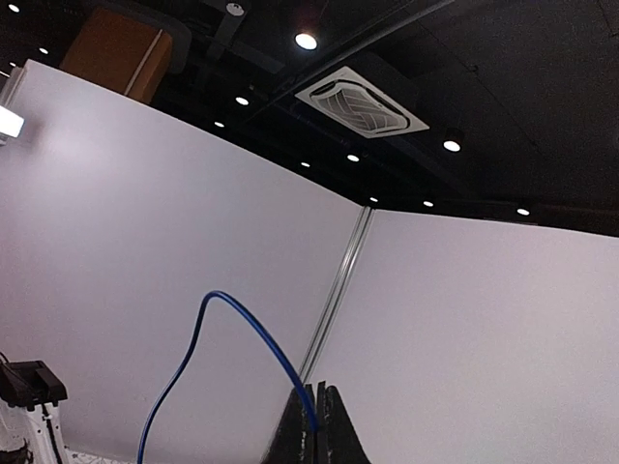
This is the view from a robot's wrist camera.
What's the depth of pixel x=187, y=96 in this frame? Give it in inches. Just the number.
154.7
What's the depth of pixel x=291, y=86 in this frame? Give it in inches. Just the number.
119.2
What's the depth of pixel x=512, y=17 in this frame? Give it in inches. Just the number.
61.8
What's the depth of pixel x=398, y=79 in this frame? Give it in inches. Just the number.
103.1
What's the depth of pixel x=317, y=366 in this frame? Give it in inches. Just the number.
36.6
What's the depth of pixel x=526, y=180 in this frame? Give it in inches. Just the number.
127.7
